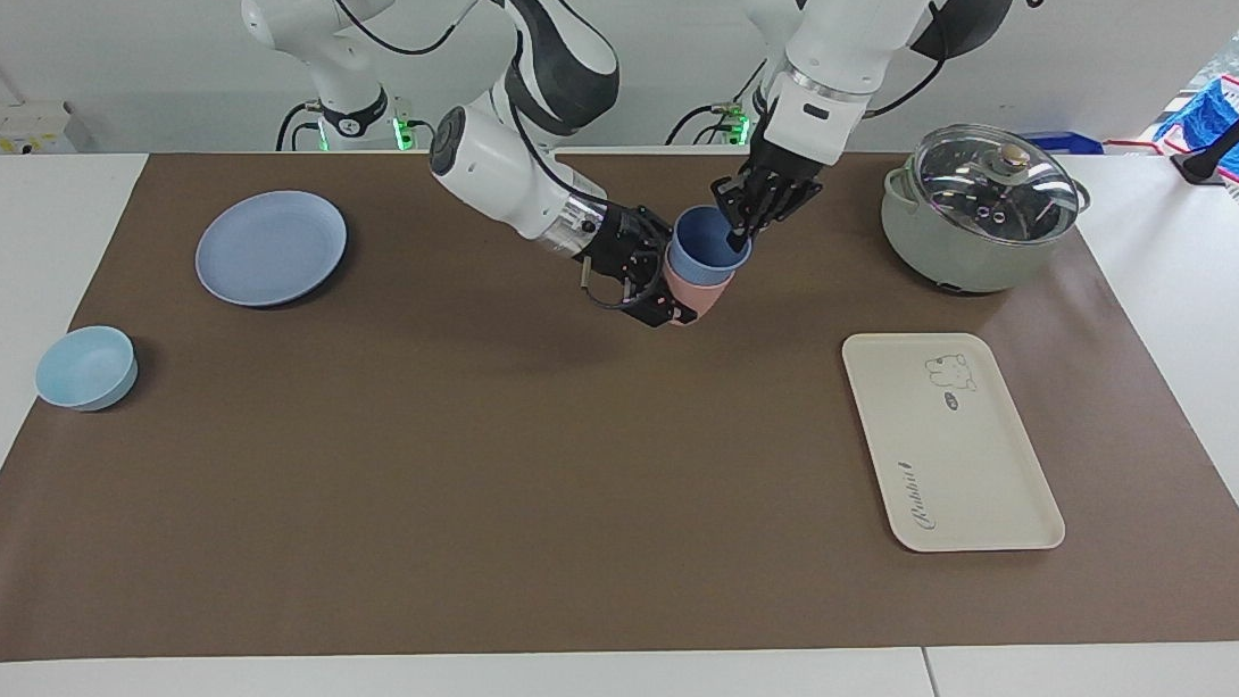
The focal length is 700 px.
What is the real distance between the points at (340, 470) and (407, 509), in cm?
10.6
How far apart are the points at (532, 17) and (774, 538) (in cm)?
66.4
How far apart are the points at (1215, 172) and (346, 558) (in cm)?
157.0
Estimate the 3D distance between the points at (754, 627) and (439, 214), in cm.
76.3
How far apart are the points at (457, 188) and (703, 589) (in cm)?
54.5
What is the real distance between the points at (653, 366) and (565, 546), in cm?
27.8
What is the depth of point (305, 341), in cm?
101.1
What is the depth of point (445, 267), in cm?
109.2
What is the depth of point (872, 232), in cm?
114.2
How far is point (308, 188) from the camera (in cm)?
115.9
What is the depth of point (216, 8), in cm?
166.1
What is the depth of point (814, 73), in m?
0.58
